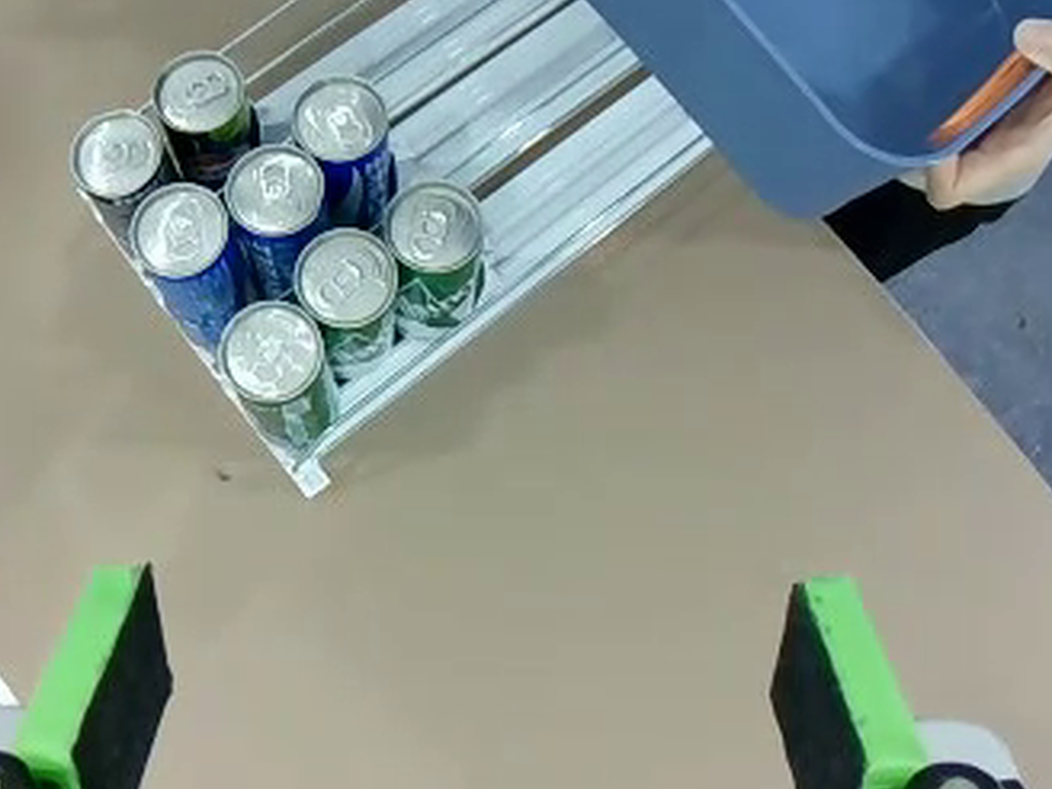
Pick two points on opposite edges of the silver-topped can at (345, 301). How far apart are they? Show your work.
Physical span: about 4.5 cm
Opposite edges: (317, 316), (397, 275)
Span in the image = sqrt((397 - 317)^2 + (316 - 275)^2) = 90 px
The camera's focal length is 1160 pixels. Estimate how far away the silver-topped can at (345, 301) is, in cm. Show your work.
Depth = focal length * physical span / span in the image = 1160 * 4.5 / 90 = 58.0 cm
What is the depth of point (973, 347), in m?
1.679
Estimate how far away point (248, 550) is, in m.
0.670
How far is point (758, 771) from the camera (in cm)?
63.7
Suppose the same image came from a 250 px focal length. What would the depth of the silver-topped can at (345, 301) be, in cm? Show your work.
Depth = focal length * physical span / span in the image = 250 * 4.5 / 90 = 12.5 cm
